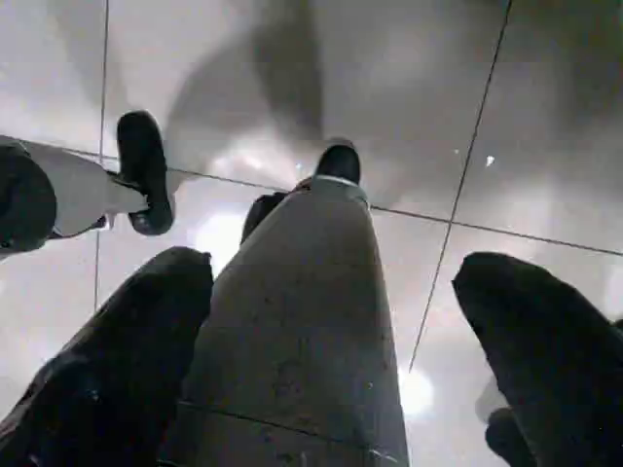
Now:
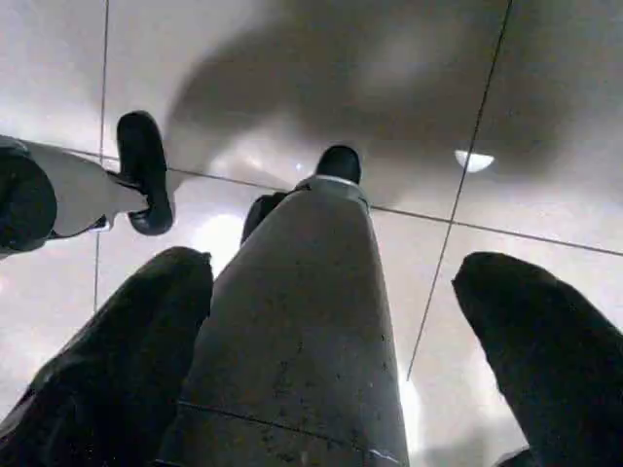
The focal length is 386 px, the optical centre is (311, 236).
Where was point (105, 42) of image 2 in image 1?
[105, 42]
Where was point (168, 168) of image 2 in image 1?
[169, 168]
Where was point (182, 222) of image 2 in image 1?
[182, 222]
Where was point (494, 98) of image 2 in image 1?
[495, 99]
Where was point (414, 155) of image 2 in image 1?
[414, 155]
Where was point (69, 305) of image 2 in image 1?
[69, 305]
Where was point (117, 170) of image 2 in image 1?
[117, 170]
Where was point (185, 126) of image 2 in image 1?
[185, 127]
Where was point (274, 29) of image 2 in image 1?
[275, 29]
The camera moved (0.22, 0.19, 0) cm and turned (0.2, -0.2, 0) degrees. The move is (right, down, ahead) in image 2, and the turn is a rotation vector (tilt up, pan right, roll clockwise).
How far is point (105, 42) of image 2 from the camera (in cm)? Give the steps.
In image 1: (105, 42)
Lens distortion: small
Without the rotation = (105, 42) rotated by (-0.2, 0.2, 0) degrees = (107, 44)
Disparity in x = 107 - 105 = 2 px, too small to triangulate
Depth by eye ≈ 53.5 cm
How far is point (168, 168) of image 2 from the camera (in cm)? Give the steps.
In image 1: (169, 168)
Lens distortion: small
Without the rotation = (169, 168) rotated by (-0.2, 0.2, 0) degrees = (171, 169)
Disparity in x = 171 - 168 = 3 px, too small to triangulate
Depth by eye ≈ 56.9 cm
